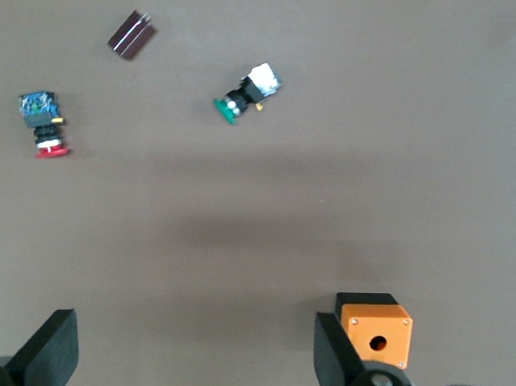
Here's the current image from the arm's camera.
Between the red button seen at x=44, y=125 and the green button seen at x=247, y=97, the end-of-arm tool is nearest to the green button.
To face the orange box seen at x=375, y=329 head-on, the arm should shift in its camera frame down.
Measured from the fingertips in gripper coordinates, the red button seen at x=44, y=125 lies 0.206 metres left, 0.080 metres up and 0.338 metres forward.
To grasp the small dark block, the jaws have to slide left.
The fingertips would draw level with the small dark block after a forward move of 0.324 metres.
